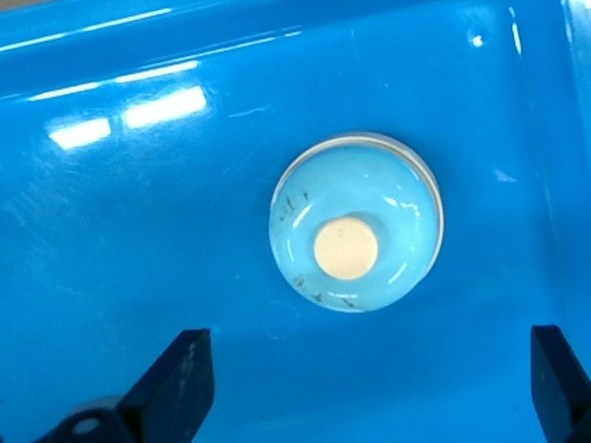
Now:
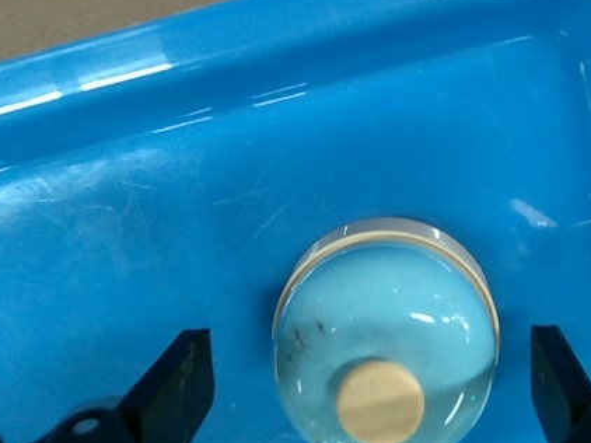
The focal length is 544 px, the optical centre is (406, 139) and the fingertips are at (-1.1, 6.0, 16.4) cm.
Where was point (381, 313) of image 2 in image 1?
[350, 188]
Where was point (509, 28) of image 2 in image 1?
out of view
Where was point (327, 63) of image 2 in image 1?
[316, 9]
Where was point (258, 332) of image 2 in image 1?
[260, 219]
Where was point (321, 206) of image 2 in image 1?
[309, 122]
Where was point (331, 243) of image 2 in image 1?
[316, 145]
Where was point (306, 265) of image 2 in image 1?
[297, 161]
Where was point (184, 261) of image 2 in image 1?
[203, 160]
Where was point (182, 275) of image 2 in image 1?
[202, 171]
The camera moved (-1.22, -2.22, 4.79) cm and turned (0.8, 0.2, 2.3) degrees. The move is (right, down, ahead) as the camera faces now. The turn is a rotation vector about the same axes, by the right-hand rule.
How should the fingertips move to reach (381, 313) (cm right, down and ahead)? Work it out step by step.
In image 1: (350, 188)
Lens distortion: small
With the camera's turn undone = (350, 188) rotated by (-0.8, -0.2, -2.3) degrees = (350, 198)
Disparity in y = 198 - 313 = -115 px
Pixels from centre = 198 - 139 = 59 px
Depth = (focal length * move down - pixels from centre * move ahead) / disparity = (544 * (-2.22) - 59 * 4.79) / (-115) = (-1207.68 - 282.61) / (-115) = -1490.29 / (-115) = 13.0 cm
Right of the camera = (x - centre x) * depth / focal length = (381 - 406) * 13.0 / 544 = -0.6 cm
Down from the camera = (y - centre y) * depth / focal length = (313 - 139) * 13.0 / 544 = 4.2 cm
Offset = (right, down, depth) - fingertips = (-0.6, 4.2, 13.0) - (-1.1, 6.0, 16.4) = (0.5, -1.8, -3.4) cm
If I closed now, would that point be between the fingertips? no
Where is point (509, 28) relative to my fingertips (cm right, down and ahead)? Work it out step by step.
In image 1: out of view, so can't triangulate
Depth ~ 14.5 cm
Right of the camera = (x - centre x) * depth / focal length = (509 - 406) * 14.5 / 544 = 2.7 cm
Down from the camera = (y - centre y) * depth / focal length = (28 - 139) * 14.5 / 544 = -3.0 cm
Offset = (right, down, depth) - fingertips = (2.7, -3.0, 14.5) - (-1.1, 6.0, 16.4) = (3.8, -9.0, -1.9) cm
If I closed now, would that point be between the fingertips? no
